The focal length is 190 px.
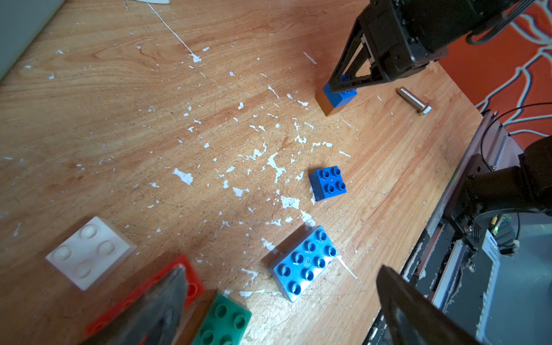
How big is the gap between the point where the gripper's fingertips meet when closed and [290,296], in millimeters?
90

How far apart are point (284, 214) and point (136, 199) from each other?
0.451 feet

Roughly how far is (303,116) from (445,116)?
35.0cm

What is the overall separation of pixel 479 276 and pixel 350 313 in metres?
0.23

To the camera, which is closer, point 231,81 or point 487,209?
point 231,81

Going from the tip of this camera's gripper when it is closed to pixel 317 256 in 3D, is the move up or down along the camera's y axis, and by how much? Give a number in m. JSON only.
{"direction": "down", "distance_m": 0.030}

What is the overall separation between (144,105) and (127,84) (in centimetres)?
2.7

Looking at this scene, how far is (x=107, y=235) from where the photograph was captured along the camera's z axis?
13.8 centimetres

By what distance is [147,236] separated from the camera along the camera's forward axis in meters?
0.16

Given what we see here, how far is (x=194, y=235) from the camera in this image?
0.566ft

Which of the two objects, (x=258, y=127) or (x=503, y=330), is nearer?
(x=258, y=127)

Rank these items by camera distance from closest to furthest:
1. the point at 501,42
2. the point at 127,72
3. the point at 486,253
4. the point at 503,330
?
the point at 127,72 < the point at 503,330 < the point at 486,253 < the point at 501,42

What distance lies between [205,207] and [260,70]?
18.6cm

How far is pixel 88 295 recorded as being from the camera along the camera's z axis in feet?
0.45

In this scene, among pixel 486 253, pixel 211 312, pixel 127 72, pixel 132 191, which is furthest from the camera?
pixel 486 253

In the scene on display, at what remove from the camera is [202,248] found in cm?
17.2

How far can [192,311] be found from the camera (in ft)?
0.51

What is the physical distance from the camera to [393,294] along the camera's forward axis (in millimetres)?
81

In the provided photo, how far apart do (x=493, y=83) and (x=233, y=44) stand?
0.65 metres

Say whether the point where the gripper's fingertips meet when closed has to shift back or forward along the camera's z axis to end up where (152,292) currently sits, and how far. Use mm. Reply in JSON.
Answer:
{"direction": "back", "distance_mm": 20}

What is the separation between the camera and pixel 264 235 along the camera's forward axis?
195 mm

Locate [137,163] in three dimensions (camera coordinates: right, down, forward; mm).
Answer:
(-129, -3, 176)

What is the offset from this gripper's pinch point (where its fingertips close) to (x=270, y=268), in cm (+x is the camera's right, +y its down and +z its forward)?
(-0.8, 3.8, 8.4)

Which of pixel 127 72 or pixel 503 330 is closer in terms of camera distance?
pixel 127 72

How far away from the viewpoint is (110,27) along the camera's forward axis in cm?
21.0

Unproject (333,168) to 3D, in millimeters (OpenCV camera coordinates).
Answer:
(63, 1, 226)

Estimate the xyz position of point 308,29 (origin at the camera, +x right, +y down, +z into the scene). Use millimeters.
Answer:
(51, -225, 338)
